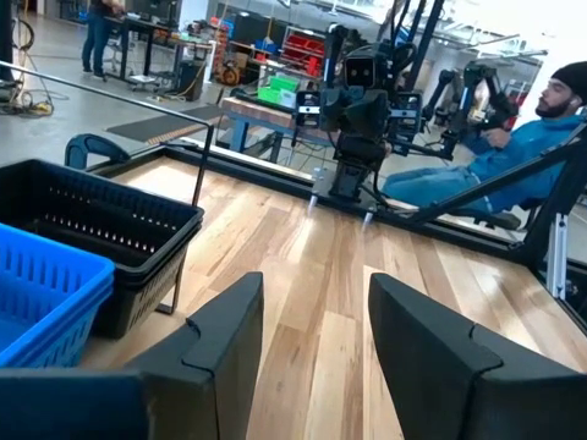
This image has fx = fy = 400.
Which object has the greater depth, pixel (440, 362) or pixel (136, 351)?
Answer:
Pixel (136, 351)
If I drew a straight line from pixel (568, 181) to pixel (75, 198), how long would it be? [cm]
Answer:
74.8 centimeters
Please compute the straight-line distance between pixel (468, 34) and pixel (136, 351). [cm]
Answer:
401.2 centimeters
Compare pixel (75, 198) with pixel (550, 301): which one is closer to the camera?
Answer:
Pixel (75, 198)
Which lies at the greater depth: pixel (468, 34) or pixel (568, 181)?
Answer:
Pixel (468, 34)
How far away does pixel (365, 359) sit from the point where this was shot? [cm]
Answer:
38.2 centimeters
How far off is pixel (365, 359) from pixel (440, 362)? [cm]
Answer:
33.5 centimeters
